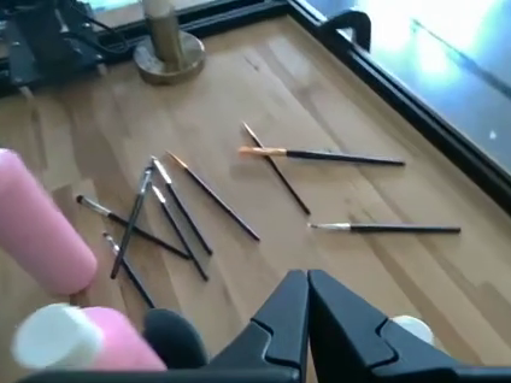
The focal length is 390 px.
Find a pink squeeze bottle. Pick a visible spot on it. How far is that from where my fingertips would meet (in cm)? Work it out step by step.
Where the fingertips would meet: at (313, 283), depth: about 10.9 cm
Pink squeeze bottle: at (72, 337), depth: about 15.2 cm
Forward = object depth - fingertip depth = 15.2 - 10.9 = 4.3 cm
Right of the fingertips: about -9.0 cm
Down from the fingertips: about 2.9 cm
Distance = sqrt(forward^2 + right^2 + down^2) = sqrt(4.3^2 + (-9.0)^2 + 2.9^2) = 10.4 cm
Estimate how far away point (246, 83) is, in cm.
53.0
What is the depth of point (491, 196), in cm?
39.2
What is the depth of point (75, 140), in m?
0.478
